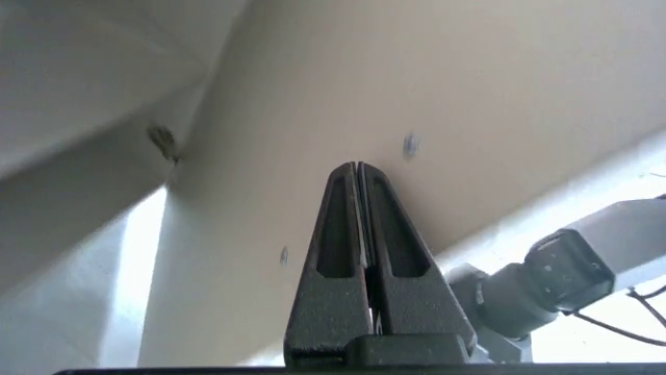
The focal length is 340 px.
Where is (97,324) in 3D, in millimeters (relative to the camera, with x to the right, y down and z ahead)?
(-396, 227, 563)

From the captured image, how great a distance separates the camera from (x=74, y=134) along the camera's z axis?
1.025 feet

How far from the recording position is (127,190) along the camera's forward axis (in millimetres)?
593

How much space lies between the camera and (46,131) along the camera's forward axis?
29.8 centimetres

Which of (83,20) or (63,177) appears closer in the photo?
(83,20)

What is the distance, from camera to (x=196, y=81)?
0.48 meters

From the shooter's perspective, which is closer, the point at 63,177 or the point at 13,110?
the point at 13,110

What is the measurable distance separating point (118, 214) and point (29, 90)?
29.9cm

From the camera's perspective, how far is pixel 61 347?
52.2 centimetres

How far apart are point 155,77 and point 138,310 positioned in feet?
1.42

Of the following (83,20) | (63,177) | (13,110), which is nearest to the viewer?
(13,110)

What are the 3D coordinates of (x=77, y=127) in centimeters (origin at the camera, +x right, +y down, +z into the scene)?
(-24.2, -5.9, 31.8)

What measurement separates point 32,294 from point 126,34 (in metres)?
0.44

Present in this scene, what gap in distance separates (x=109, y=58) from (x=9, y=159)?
167 millimetres

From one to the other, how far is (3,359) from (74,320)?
0.291ft

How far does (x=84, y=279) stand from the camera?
58.6 cm

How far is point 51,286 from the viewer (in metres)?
0.55

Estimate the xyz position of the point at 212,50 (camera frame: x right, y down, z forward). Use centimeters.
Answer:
(-16.1, -19.0, 45.7)

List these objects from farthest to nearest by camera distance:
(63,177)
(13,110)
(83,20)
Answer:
(63,177), (83,20), (13,110)

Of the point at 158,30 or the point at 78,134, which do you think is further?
the point at 158,30

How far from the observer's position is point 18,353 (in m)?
0.49

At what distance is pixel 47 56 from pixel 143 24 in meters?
0.14

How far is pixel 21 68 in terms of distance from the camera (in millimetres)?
313
